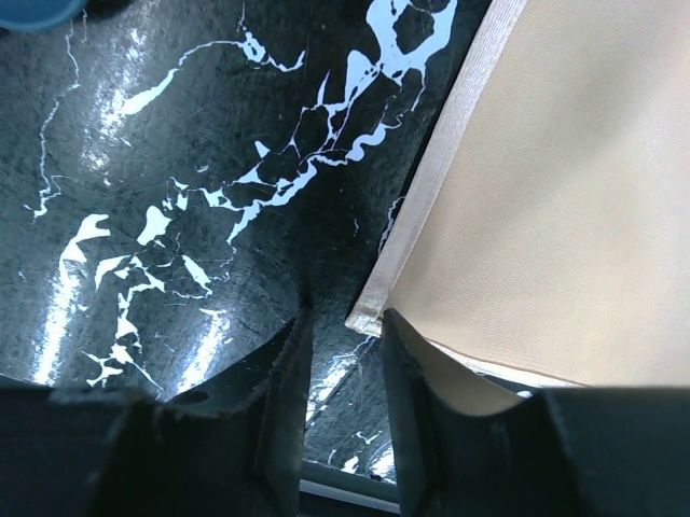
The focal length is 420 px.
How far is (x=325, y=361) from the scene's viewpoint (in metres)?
0.164

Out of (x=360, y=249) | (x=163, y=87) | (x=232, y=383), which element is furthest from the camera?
(x=360, y=249)

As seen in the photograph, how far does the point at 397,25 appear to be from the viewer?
105 mm

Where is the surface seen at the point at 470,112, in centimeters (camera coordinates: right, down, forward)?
(3.4, -4.2, 11.7)

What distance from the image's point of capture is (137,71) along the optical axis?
107mm

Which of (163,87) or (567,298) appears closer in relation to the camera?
(163,87)

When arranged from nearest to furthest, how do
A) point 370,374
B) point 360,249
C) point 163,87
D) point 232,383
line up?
point 232,383 → point 163,87 → point 360,249 → point 370,374

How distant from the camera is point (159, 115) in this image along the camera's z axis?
11.3cm

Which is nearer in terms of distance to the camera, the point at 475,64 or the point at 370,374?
the point at 475,64

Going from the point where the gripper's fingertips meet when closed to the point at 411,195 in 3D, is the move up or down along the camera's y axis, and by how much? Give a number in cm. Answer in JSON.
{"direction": "up", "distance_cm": 4.0}

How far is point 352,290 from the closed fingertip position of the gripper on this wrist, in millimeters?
11

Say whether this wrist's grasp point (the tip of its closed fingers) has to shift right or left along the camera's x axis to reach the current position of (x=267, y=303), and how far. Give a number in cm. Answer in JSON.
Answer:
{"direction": "left", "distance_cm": 2.7}

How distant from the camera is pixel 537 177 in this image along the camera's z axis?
128mm

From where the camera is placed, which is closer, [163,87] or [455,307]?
[163,87]

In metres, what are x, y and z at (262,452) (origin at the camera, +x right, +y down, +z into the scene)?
(-0.014, 0.030, 0.066)

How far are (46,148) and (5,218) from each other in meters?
0.028

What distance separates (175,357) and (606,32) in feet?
0.559

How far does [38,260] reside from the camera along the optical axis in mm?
133

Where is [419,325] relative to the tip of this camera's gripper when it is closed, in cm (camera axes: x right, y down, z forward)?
(2.8, 0.4, 0.7)

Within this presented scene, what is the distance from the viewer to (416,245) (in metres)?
0.138

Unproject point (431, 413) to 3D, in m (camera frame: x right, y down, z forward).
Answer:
(0.012, 0.022, 0.062)

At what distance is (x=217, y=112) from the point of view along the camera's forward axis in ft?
0.371

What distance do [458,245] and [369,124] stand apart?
0.163 ft

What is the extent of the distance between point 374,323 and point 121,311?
0.089 meters

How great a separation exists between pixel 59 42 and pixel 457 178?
0.361 ft

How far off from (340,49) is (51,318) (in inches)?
5.16

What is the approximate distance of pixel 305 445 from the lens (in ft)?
0.625
